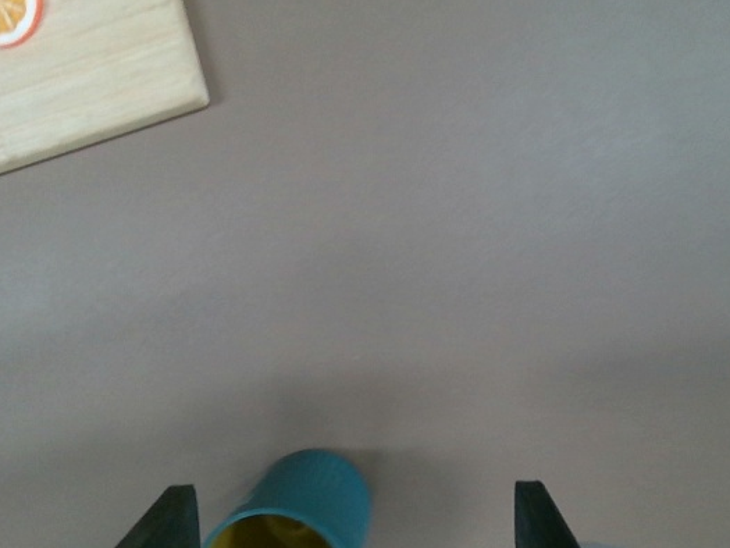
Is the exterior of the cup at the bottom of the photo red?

No, the exterior of the cup is blue.

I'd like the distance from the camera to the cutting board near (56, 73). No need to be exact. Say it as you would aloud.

three hundred fifty-five millimetres

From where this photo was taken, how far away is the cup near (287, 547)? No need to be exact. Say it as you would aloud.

three hundred thirty-seven millimetres

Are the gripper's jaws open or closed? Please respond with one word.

Open

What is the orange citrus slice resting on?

The orange citrus slice is on the light wooden board.

